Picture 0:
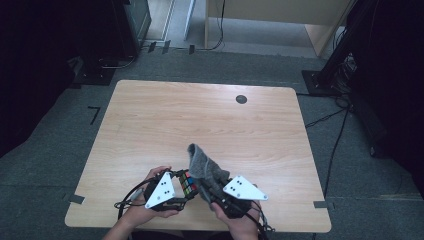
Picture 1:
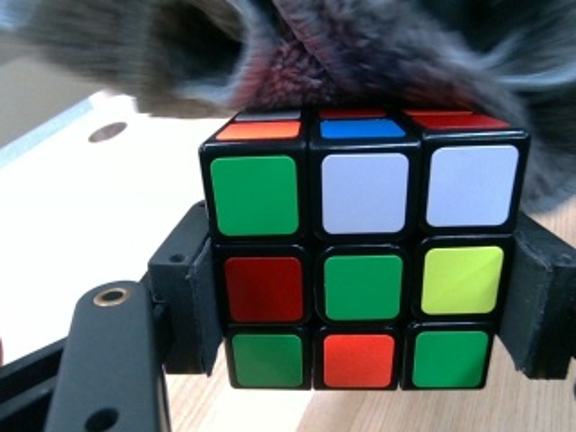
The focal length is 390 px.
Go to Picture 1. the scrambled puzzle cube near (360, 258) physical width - 2.4 inches
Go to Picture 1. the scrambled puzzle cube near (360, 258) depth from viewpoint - 3.2 inches
